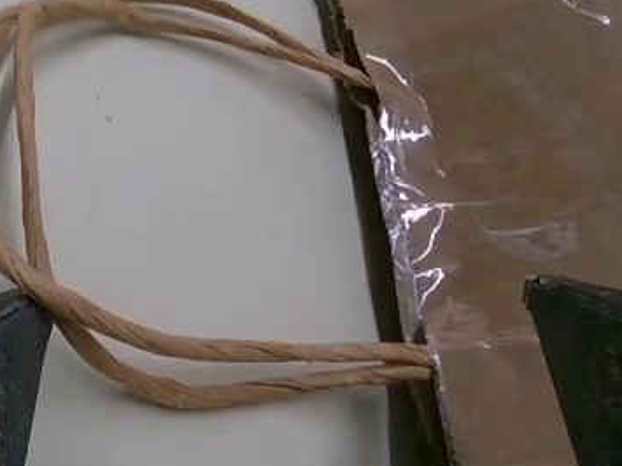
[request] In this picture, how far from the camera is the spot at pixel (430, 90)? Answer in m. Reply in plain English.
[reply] Looks like 0.174 meters.
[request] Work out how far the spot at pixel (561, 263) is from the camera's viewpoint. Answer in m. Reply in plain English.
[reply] Estimated at 0.145 meters.
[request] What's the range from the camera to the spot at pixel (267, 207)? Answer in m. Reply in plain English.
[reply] I'd say 0.151 meters.
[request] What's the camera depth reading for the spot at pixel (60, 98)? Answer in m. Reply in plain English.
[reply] About 0.133 meters.
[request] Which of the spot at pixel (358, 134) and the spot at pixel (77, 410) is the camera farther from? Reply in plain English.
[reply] The spot at pixel (358, 134) is farther.
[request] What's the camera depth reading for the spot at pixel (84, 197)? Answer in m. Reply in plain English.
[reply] It's 0.125 meters away.
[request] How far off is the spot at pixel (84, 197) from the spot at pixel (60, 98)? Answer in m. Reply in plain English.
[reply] About 0.023 meters.
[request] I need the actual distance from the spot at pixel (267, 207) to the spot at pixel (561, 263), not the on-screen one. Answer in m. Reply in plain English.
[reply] I get 0.061 meters.
